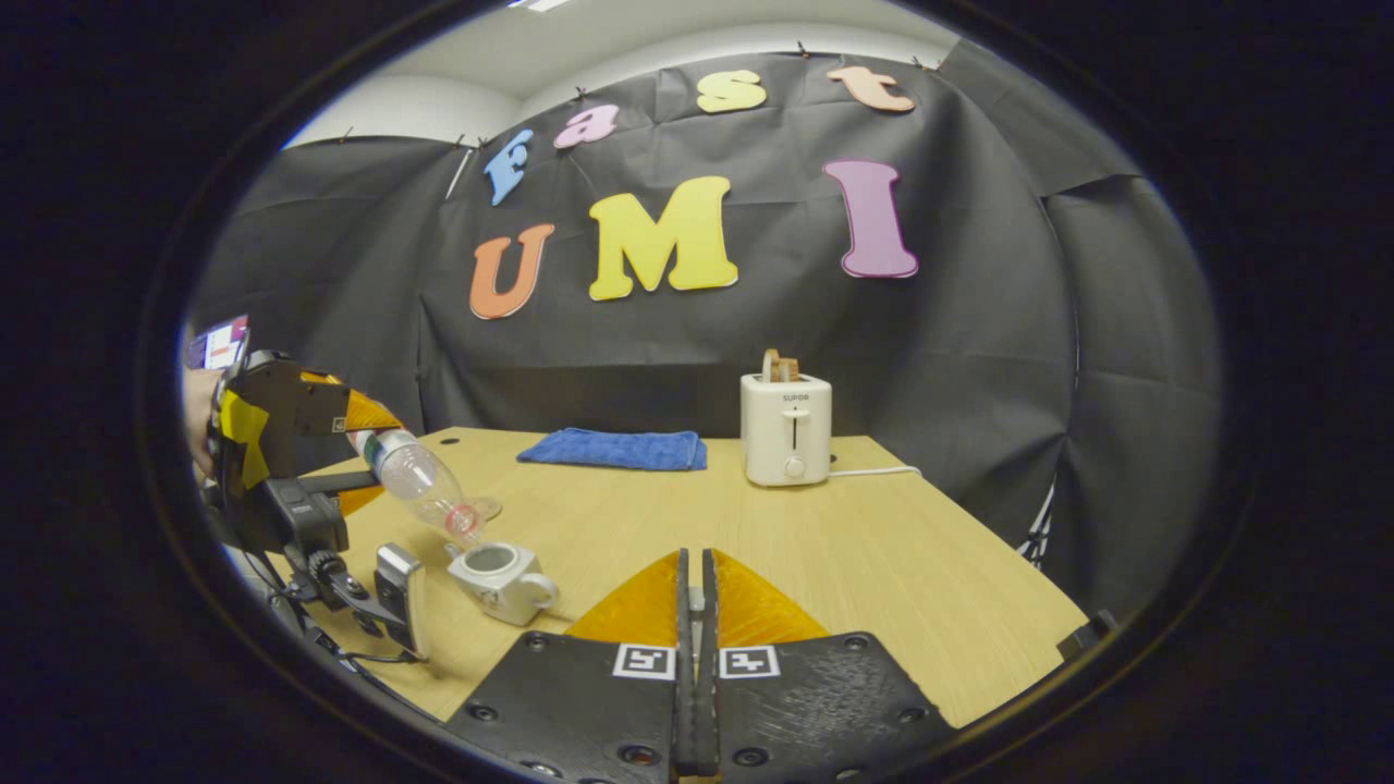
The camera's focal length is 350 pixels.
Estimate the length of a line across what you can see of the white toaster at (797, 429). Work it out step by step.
Physical size ≈ 12.7 cm
Edge pixels: (741, 429), (830, 429)
Apparent size = 830 - 741 = 89 px
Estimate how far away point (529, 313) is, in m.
0.818
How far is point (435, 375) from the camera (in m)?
0.921
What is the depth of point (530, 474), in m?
0.536
